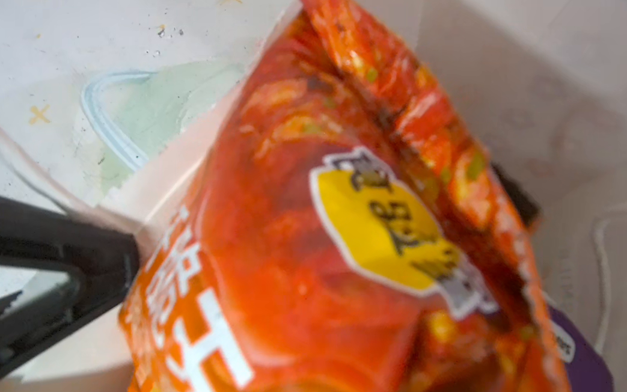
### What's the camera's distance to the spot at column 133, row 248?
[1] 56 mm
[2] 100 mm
2

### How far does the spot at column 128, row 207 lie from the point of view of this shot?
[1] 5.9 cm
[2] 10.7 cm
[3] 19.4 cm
2

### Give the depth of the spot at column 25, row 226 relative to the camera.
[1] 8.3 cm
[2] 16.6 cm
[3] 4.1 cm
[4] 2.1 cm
1

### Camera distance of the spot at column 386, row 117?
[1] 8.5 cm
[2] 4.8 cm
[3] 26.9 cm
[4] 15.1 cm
1

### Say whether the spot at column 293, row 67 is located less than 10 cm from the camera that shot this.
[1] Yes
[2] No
1

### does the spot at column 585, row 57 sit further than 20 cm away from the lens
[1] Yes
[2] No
2

